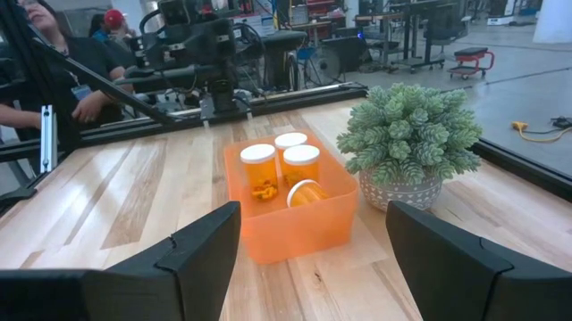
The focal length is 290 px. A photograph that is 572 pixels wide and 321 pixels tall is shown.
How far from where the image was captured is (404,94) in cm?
29.3

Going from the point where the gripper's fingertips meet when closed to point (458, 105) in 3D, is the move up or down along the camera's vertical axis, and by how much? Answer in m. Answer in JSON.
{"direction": "up", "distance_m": 0.079}

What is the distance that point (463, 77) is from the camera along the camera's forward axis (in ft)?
11.37

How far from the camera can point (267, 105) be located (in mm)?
765

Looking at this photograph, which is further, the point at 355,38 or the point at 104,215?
the point at 355,38

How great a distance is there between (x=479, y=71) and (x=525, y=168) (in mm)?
3924

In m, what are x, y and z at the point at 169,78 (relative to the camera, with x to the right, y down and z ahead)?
(-0.244, -0.176, 0.601)

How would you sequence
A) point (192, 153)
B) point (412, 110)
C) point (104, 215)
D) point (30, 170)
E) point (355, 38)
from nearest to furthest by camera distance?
1. point (412, 110)
2. point (104, 215)
3. point (192, 153)
4. point (30, 170)
5. point (355, 38)

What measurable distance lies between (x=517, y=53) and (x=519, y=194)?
4620 millimetres

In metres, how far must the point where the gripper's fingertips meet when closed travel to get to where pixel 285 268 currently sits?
0.20

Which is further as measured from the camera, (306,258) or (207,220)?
(306,258)

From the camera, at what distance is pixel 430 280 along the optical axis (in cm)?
7.9

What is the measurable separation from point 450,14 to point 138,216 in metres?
4.17

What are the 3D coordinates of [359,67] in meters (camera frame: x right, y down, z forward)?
(0.916, -1.192, 3.620)

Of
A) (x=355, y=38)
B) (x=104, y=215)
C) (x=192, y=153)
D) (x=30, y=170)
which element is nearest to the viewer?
(x=104, y=215)

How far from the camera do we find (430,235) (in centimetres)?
7.8

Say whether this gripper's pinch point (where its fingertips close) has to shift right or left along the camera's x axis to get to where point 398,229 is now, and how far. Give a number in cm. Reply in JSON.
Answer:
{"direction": "right", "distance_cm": 2.7}

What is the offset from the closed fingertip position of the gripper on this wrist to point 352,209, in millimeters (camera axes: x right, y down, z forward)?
(54, 28, 174)

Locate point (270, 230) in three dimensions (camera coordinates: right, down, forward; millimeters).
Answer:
(-15, 65, 276)

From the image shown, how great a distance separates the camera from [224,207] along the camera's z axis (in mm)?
99

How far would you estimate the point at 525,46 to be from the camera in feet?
12.64

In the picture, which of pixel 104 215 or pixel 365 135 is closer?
pixel 365 135

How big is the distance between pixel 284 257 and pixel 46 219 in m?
0.37

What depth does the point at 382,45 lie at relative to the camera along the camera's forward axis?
3.68 metres

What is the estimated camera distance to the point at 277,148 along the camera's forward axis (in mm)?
399

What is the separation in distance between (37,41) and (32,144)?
23.7 centimetres

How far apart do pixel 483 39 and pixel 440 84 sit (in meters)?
1.36
